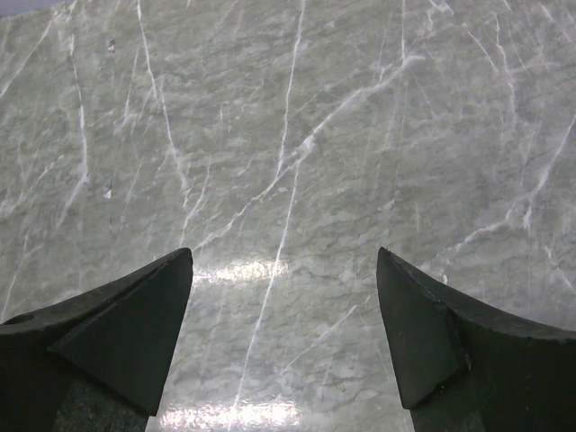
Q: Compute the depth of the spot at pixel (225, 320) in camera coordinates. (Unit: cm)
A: 34.5
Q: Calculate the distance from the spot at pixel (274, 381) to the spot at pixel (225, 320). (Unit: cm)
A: 7.2
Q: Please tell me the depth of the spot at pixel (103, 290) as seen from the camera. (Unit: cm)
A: 9.9
